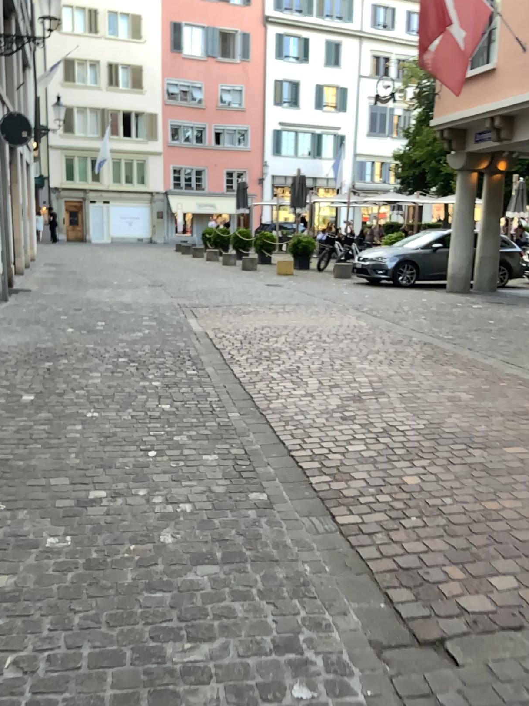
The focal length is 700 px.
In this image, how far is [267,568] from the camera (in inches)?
106

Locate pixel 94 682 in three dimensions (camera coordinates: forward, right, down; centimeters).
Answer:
(195, -48, 93)

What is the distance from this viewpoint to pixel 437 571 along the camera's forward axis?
2.70 m

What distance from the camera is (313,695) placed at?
6.40 feet

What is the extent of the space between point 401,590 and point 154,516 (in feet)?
3.84

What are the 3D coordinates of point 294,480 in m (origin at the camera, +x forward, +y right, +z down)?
(3.69, 0.16, 0.68)

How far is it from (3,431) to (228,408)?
1532 mm

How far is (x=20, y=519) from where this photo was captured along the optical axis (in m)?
3.03

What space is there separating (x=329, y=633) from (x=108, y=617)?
2.40ft

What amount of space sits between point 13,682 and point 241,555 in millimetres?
1069

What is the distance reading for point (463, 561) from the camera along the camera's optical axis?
2771 millimetres

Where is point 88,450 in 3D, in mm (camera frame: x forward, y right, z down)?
(3959, -1006, 561)

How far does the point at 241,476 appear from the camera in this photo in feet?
12.2

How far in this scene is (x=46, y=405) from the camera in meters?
4.75

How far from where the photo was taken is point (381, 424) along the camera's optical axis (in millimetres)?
4658

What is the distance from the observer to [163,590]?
8.10 feet

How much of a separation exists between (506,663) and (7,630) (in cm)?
155
